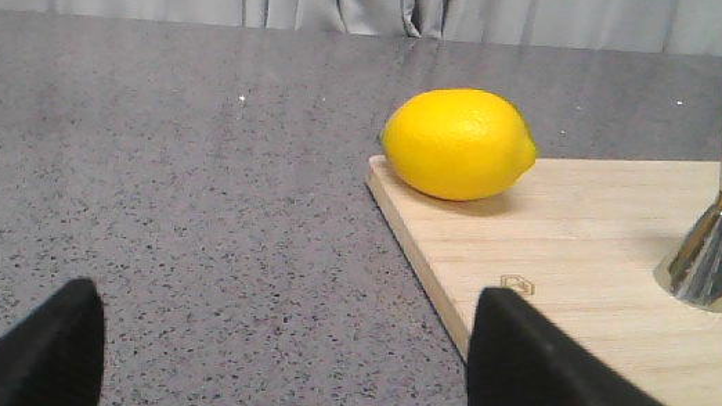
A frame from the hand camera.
Along where the gripper points, the separation between its tips and the jigger is 0.20 m.
The off-center distance of the jigger from the gripper centerline is 0.21 m right.
